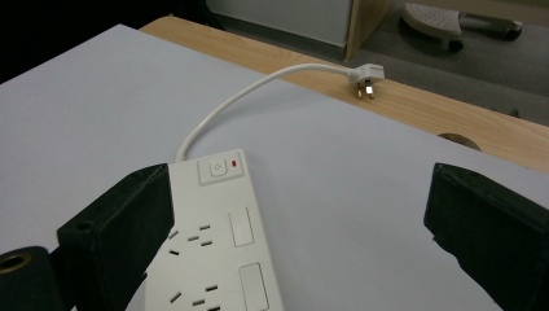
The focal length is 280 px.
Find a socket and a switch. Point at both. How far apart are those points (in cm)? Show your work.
Socket: at (210, 271), depth ≈ 18.7 cm
Switch: at (250, 271), depth ≈ 18.5 cm
Gap across the image ≈ 2.7 cm
Depth gap = 18.7 − 18.5 = 0.2 cm
Total distance = √(gap across the image² + depth gap²) = √(2.7² + 0.2²) = 2.7 cm
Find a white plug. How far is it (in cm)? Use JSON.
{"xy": [368, 74], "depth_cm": 33.3}
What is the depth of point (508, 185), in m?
0.24
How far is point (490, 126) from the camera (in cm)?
31.5
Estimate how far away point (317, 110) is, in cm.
31.8
